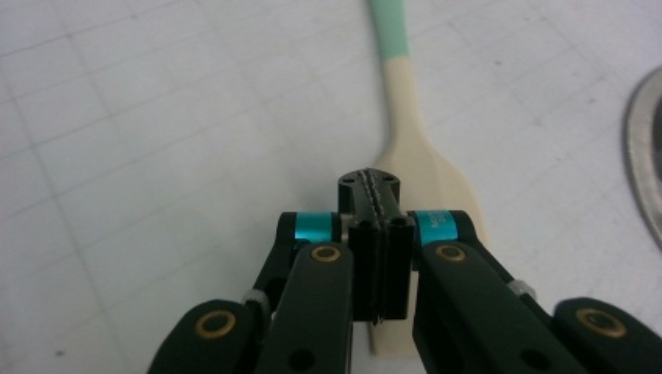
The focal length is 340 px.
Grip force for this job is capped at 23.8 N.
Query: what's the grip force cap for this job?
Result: 23.8 N
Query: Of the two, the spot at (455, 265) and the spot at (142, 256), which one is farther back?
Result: The spot at (142, 256)
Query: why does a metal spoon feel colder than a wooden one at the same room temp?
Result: Metal conducts heat away from your hand faster than wood does.
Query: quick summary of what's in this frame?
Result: A black gripper with teal bands is over a cream spatula with a mint green handle on a pale surface with grid lines, with part of a round metal-rimmed item at the right edge.
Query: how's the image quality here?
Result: A bit soft and hazy, evenly lit
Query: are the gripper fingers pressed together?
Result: Yes, they're closed
